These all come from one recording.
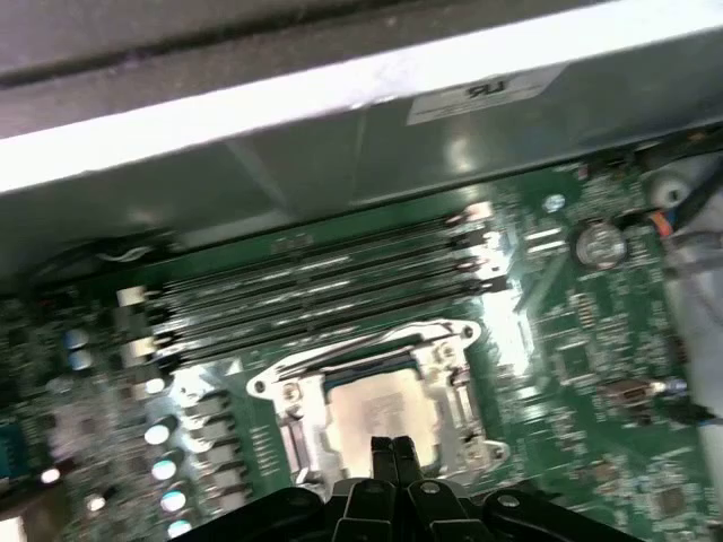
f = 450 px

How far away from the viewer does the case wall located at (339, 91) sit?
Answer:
4.7 cm
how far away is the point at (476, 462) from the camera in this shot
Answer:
19.3 cm
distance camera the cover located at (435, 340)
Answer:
19.3 cm
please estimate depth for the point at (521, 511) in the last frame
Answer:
10.2 cm
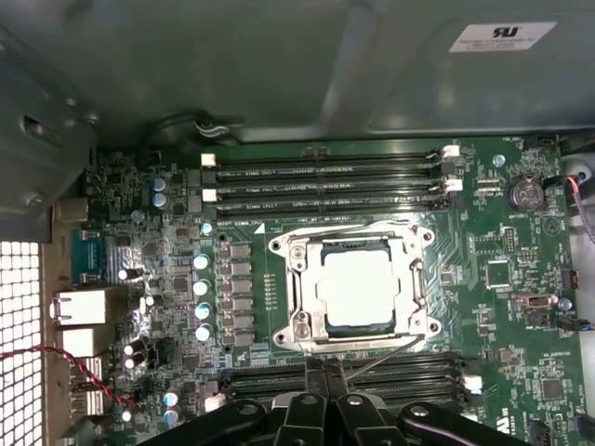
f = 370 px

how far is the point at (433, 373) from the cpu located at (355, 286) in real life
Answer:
7.2 cm
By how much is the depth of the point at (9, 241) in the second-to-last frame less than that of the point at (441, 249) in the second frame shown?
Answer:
10.9 cm
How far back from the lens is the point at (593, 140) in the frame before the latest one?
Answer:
18.0 cm
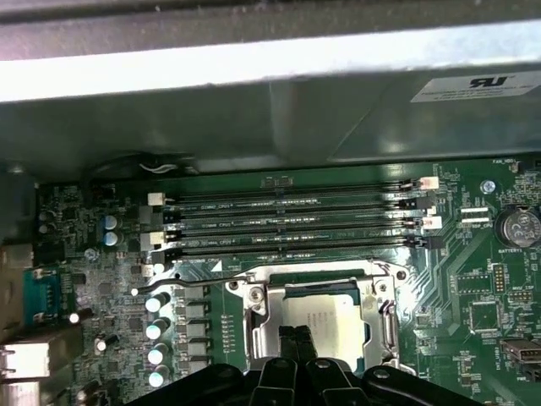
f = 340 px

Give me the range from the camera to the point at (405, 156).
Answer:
18.2 cm
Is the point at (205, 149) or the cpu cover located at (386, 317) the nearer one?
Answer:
the point at (205, 149)
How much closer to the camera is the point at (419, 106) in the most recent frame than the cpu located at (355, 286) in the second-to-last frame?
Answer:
12.0 cm
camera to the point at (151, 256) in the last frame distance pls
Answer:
17.4 cm
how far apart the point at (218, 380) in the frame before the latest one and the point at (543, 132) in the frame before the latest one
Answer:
25.4 cm
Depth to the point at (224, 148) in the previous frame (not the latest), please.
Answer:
22.5 cm
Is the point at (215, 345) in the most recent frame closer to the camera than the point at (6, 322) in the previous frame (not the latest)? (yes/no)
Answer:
no
